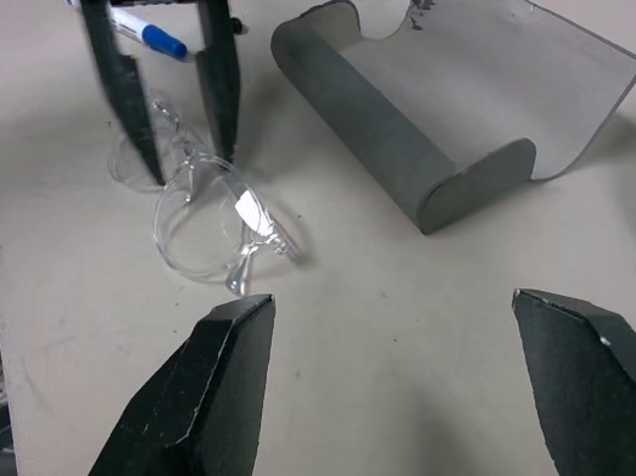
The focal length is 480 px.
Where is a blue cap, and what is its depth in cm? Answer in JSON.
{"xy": [156, 38], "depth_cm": 28.5}
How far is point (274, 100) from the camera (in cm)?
25.8
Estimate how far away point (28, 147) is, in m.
0.246
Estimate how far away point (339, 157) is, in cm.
22.8
